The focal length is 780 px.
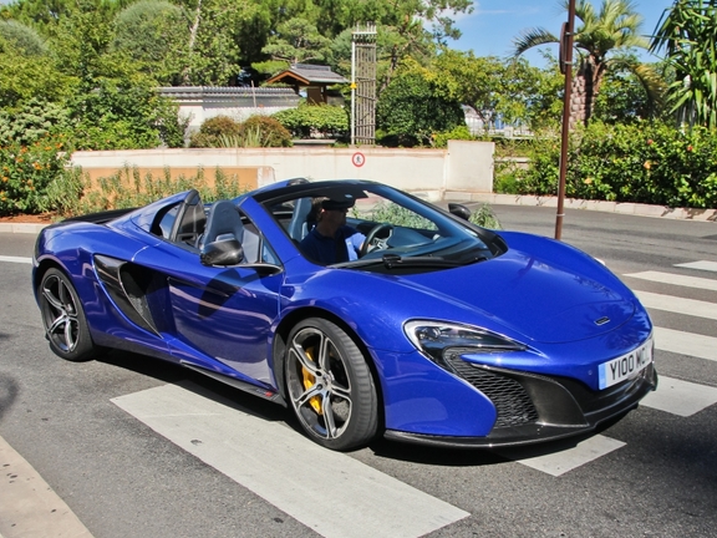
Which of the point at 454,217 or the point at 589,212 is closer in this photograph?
the point at 454,217

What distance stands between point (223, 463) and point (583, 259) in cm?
243

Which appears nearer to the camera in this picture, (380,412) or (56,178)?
(380,412)

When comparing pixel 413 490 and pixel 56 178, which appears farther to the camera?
pixel 56 178

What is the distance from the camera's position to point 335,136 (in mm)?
39150

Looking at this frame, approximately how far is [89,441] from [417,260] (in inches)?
80.9

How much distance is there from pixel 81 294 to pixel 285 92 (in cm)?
3764

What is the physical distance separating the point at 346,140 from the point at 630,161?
22326 millimetres

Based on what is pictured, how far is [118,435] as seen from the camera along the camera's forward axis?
437 cm

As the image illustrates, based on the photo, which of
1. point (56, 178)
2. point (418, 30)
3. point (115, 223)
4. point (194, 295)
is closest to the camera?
point (194, 295)

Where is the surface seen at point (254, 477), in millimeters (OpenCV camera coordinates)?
(-499, 1002, 3768)

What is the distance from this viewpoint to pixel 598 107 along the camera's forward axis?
22.5 meters

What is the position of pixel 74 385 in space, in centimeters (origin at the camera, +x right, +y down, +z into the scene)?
(-192, 78, 527)

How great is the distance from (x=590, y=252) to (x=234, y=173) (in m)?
6.38

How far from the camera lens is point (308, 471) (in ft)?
12.5

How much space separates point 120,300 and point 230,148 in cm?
1396

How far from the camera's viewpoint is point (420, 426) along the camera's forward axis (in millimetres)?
3551

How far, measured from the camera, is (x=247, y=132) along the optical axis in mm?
23323

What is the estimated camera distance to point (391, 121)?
99.0ft

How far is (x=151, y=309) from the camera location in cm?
495

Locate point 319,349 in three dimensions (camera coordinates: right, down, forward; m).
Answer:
(-0.20, 0.40, 3.96)

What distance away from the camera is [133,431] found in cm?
442

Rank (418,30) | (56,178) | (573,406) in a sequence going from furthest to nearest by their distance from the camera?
(418,30) > (56,178) > (573,406)
